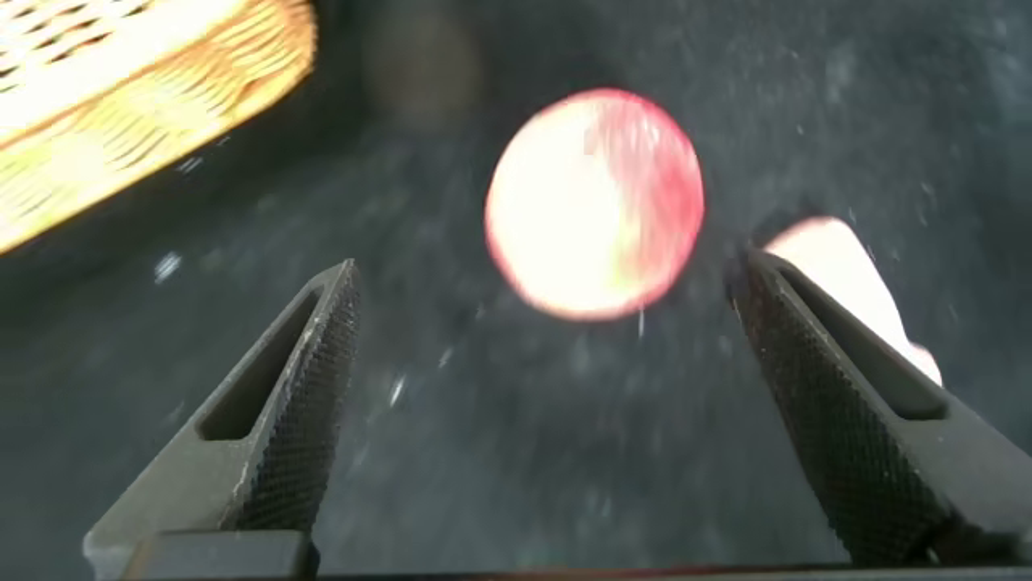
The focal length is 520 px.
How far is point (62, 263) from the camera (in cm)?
17.3
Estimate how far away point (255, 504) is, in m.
0.070
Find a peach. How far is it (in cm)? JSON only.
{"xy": [595, 204], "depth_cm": 14.9}
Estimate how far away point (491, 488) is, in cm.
20.9
